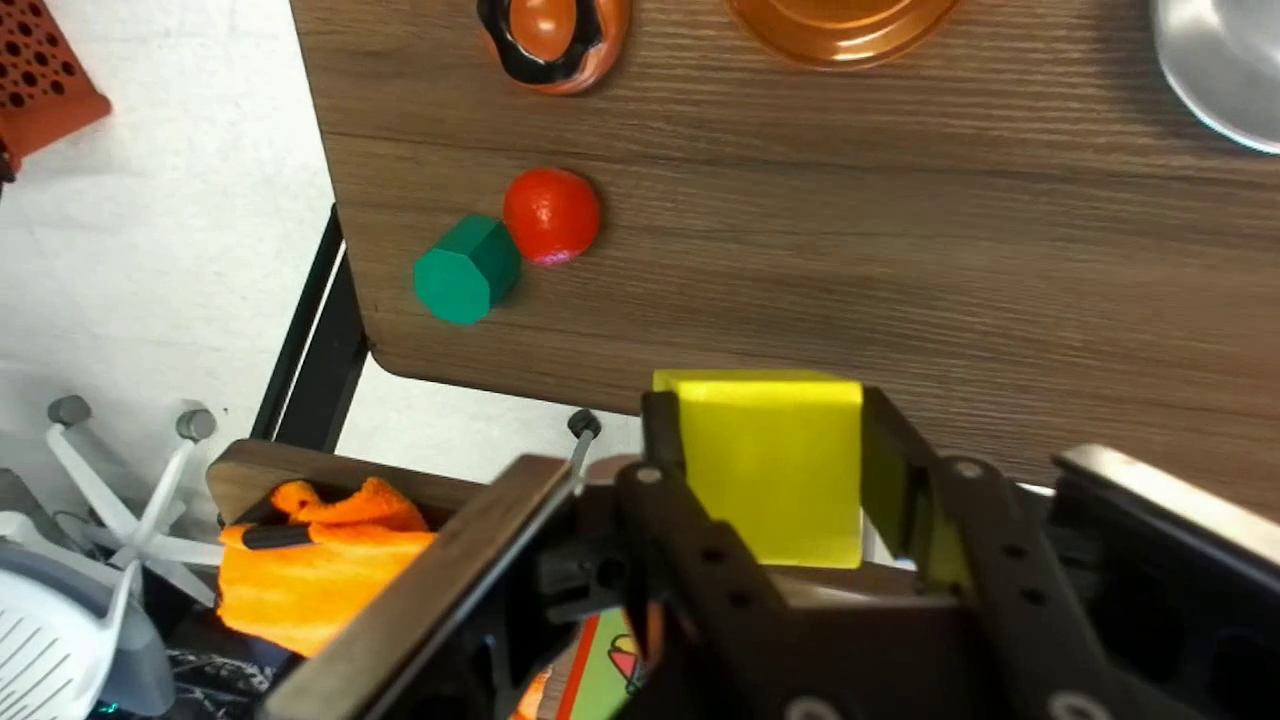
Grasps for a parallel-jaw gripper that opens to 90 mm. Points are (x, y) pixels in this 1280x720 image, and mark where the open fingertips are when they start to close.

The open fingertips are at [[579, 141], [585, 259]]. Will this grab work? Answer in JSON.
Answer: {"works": true}

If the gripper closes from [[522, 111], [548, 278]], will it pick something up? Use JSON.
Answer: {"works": true}

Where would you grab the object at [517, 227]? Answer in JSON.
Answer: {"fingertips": [[505, 153], [613, 250]]}

